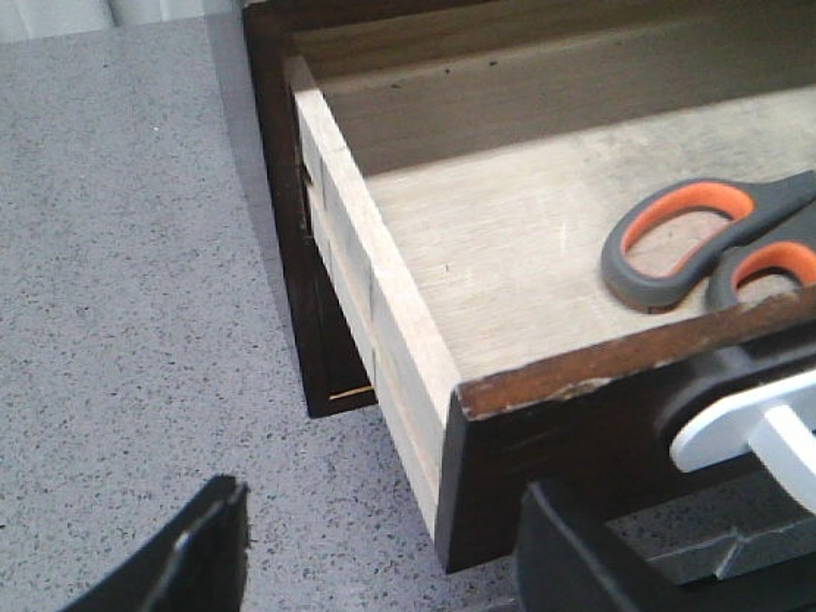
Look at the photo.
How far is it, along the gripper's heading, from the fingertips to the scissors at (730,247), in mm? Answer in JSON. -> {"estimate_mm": 158}
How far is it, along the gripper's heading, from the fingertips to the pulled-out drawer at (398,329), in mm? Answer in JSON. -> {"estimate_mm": 68}
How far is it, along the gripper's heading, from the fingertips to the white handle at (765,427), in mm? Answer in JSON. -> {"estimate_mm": 51}
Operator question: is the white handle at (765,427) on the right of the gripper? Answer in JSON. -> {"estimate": true}
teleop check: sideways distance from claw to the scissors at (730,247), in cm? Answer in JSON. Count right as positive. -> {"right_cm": 12.8}
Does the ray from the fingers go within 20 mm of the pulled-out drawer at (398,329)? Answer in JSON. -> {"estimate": true}
